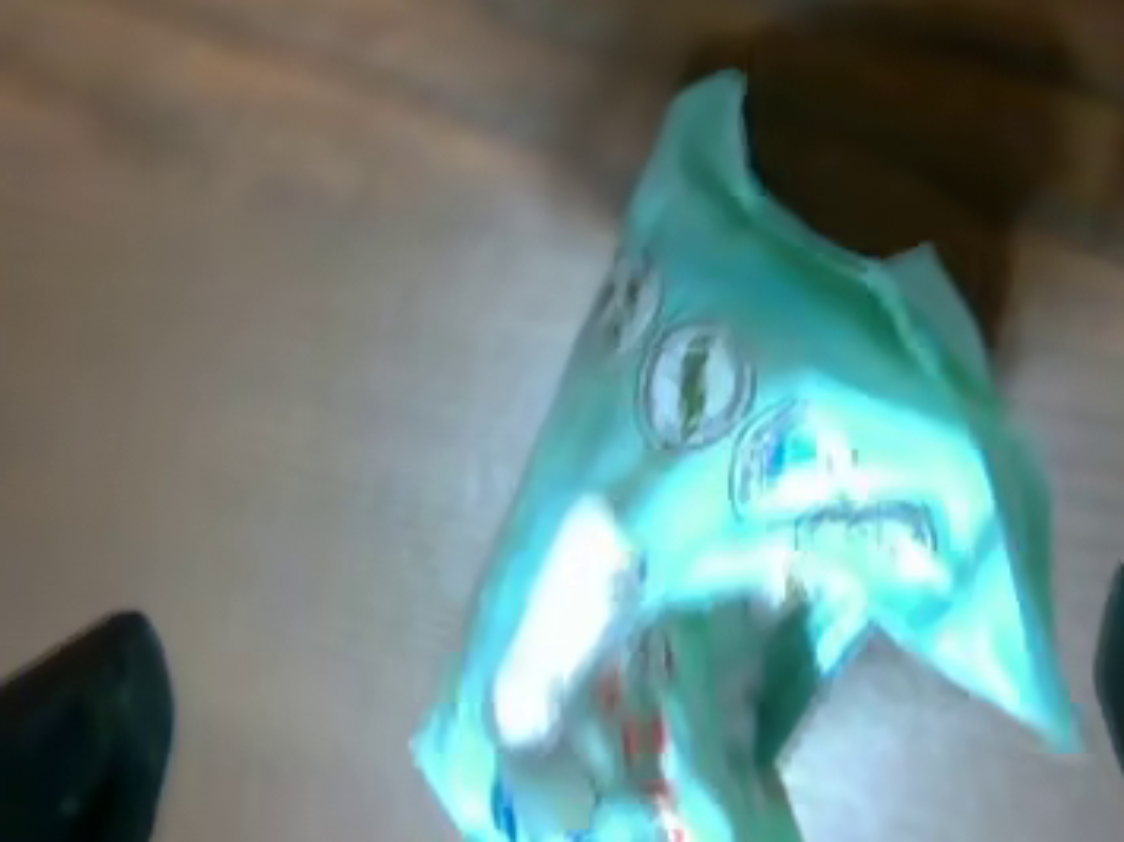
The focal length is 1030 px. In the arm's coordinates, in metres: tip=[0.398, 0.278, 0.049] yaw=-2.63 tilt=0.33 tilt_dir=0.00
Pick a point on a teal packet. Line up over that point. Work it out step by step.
Teal packet: at (774, 501)
Where the gripper would land: (639, 608)
Error right in the image ≈ 0.013 m
Error up in the image ≈ 0.015 m
Image right, in the arm's axes = (cos(yaw), sin(yaw)) = (cos(-2.63), sin(-2.63)) = (-0.872, -0.490)
Image up, in the arm's axes = (-sin(yaw), cos(yaw)) = (0.490, -0.872)
Move = error right · image right + error up · image up = 0.013 · (-0.872, -0.490) + 0.015 · (0.490, -0.872) = (-0.004, -0.019) m
New position = tip + move = (0.398, 0.278) + (-0.004, -0.019) = (0.394, 0.259) m
Distance to move = √((-0.004)² + (-0.019)²) = 0.019 m
Lined up already (within 0.02 m)? 0.019 < 0.02, so yes
